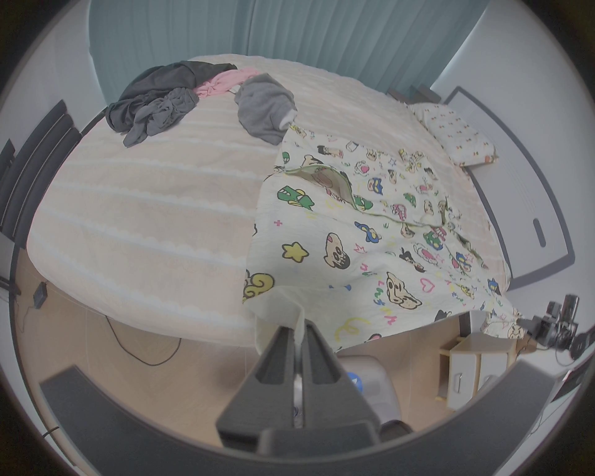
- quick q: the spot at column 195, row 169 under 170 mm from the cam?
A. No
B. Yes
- A
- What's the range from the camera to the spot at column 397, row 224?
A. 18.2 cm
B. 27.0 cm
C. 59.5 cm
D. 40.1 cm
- B
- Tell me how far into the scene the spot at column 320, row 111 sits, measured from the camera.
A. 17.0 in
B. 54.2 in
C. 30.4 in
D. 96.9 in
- A
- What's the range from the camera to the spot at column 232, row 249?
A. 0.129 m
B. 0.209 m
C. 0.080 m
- B
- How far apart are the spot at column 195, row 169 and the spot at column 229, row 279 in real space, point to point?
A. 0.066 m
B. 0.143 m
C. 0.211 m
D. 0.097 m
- C
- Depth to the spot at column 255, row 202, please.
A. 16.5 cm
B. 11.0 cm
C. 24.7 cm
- C
